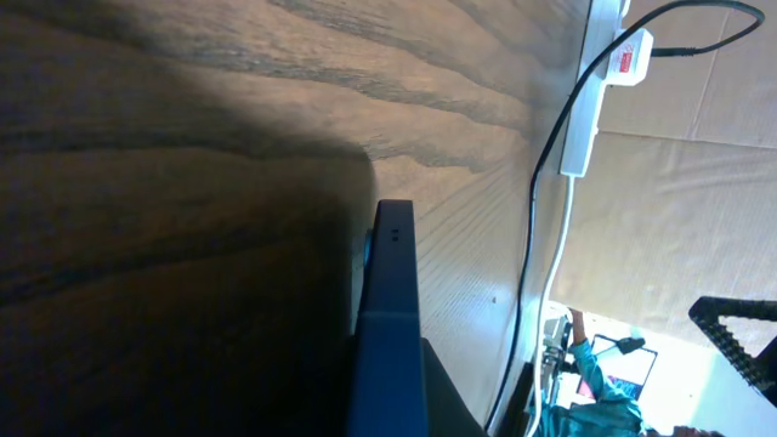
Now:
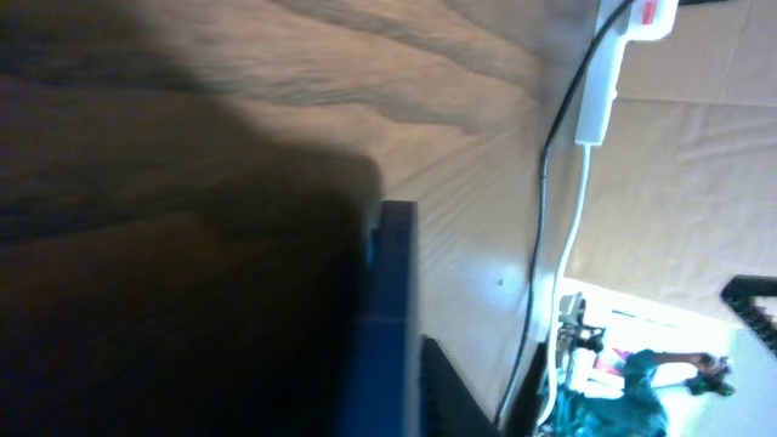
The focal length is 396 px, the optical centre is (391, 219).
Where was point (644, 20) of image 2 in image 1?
[621, 68]
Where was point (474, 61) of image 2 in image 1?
[481, 114]
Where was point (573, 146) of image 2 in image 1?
[559, 177]
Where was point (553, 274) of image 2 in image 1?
[539, 298]
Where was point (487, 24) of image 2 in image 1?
[492, 84]
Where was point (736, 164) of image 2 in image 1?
[708, 196]
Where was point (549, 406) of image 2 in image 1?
[534, 424]
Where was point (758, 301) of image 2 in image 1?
[720, 320]
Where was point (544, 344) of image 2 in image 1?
[530, 364]
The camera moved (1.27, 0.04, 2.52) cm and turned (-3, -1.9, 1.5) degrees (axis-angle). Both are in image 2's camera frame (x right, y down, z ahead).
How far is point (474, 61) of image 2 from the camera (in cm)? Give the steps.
Same point in image 1: (481, 114)
Lens distortion: small
Corrected for the turn = (481, 114) rotated by (3, 1.9, -1.5) degrees = (493, 88)
Disparity in y = 88 - 61 = 27 px
Pixels from centre = 88 - 219 = -131 px
Depth = (focal length * move down - pixels from centre * move ahead) / disparity = (396 * 0.04 - (-131) * 2.52) / 27 = (15.84 - (-330.12)) / 27 = 345.96 / 27 = 12.8 cm
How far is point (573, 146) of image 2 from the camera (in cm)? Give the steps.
Same point in image 1: (559, 177)
Lens distortion: small
Corrected for the turn = (559, 177) rotated by (3, 1.9, -1.5) degrees = (575, 150)
Disparity in y = 150 - 146 = 4 px, too small to triangulate
Depth: about 41.1 cm
